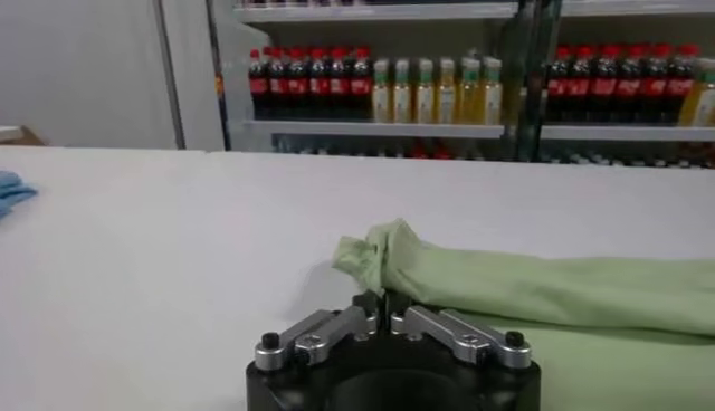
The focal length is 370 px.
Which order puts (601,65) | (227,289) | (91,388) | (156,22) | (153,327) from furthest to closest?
(156,22), (601,65), (227,289), (153,327), (91,388)

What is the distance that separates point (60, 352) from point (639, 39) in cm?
176.6

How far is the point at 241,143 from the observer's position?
1310mm

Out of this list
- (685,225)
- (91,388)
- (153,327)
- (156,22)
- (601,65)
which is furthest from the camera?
(156,22)

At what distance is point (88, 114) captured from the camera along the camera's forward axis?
2120 millimetres

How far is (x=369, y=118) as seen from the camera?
1246mm

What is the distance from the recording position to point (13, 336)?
0.233 m

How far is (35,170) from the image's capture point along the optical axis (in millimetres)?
520

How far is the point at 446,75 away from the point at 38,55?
2275 millimetres

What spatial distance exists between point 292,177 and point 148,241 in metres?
0.202

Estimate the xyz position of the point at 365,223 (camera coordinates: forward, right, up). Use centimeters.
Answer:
(36.8, 0.7, -1.7)

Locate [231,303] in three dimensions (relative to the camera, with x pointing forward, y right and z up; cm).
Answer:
(26.3, -9.2, -6.9)

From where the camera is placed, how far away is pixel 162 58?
6.291 ft

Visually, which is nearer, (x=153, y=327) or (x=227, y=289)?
(x=153, y=327)

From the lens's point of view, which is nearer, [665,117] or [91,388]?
[91,388]

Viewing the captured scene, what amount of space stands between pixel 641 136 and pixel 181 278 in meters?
1.346

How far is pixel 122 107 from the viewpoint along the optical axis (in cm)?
207.0

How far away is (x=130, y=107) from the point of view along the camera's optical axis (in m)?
2.063

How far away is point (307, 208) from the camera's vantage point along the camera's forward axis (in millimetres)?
402

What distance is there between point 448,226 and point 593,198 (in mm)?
189

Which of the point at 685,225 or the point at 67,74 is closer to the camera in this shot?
the point at 685,225

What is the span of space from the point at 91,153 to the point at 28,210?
0.238 m

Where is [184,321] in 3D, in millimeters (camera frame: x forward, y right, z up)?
(247, -118, -77)
